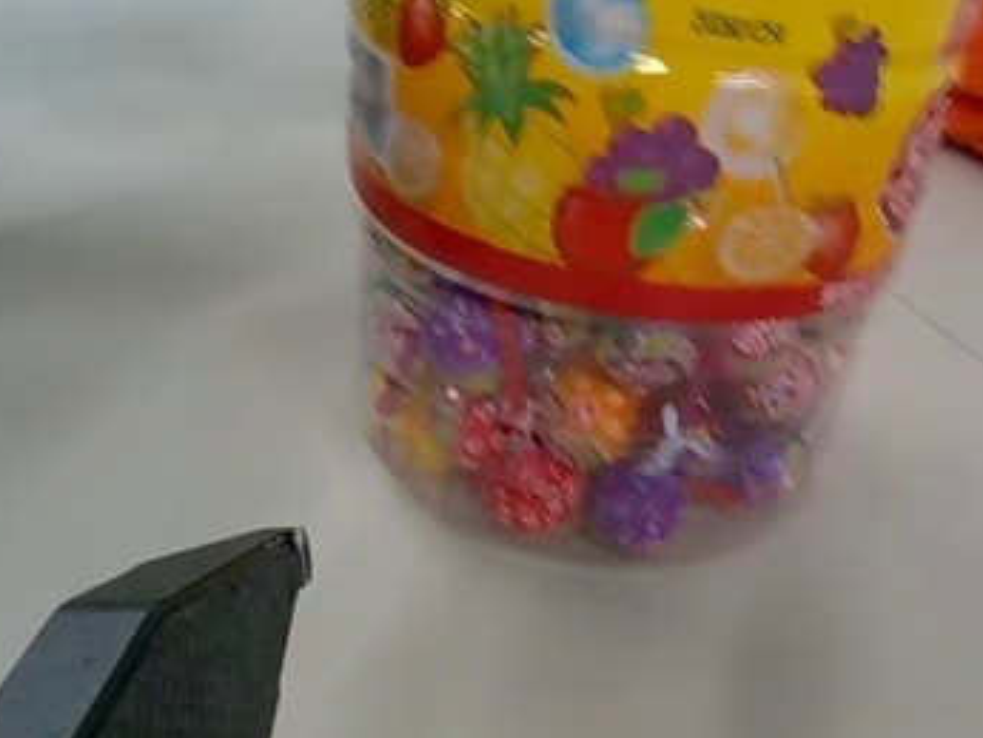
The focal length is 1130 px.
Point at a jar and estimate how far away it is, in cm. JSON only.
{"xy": [659, 27], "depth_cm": 20.6}
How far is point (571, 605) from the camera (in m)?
0.27
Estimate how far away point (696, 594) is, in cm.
28.2
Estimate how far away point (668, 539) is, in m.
0.28
